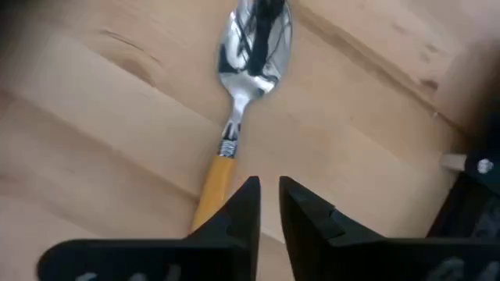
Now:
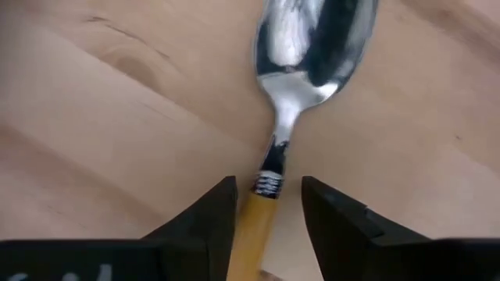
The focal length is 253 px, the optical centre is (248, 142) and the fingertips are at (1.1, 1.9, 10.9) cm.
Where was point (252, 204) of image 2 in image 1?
[217, 163]
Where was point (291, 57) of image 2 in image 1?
[241, 63]
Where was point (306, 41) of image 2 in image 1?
[250, 52]
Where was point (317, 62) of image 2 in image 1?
[259, 67]
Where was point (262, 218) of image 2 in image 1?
[224, 171]
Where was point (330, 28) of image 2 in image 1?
[265, 46]
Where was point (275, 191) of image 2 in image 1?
[233, 153]
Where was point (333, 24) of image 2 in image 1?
[266, 42]
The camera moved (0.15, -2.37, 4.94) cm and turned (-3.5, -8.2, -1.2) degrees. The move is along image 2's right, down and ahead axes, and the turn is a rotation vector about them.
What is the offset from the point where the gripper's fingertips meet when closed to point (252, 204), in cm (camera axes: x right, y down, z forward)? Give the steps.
Same point in image 1: (217, 163)
Lens distortion: small
Corrected for the turn = (217, 163) rotated by (3.5, 8.2, 1.2) degrees = (253, 147)
Disparity in y = 147 - 204 = -57 px
Pixels from centre = 147 - 142 = 5 px
Depth = (focal length × move down - pixels from centre × move ahead) / disparity = (253 × (-2.37) - 5 × 4.94) / (-57) = (-599.61 - 24.7) / (-57) = -624.31 / (-57) = 11.0 cm
Right of the camera = (x - centre x) × depth / focal length = (252 - 248) × 11.0 / 253 = 0.2 cm
Down from the camera = (y - centre y) × depth / focal length = (204 - 142) × 11.0 / 253 = 2.7 cm
From the fingertips = (right, down, depth) - fingertips = (0.2, 2.7, 11.0) - (1.1, 1.9, 10.9) = (-0.9, 0.8, 0.1) cm
Between the fingers? yes
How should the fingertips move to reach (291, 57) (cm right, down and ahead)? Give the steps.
Same point in image 1: (241, 63)
Lens distortion: small, but the parallax is too slight for a reliable depth
Estimated depth ≈ 10.0 cm
Right of the camera = (x - centre x) × depth / focal length = (291 - 248) × 10.0 / 253 = 1.7 cm
Down from the camera = (y - centre y) × depth / focal length = (57 - 142) × 10.0 / 253 = -3.4 cm
From the fingertips = (right, down, depth) - fingertips = (1.7, -3.4, 10.0) - (1.1, 1.9, 10.9) = (0.6, -5.3, -0.9) cm
Between the fingers? no
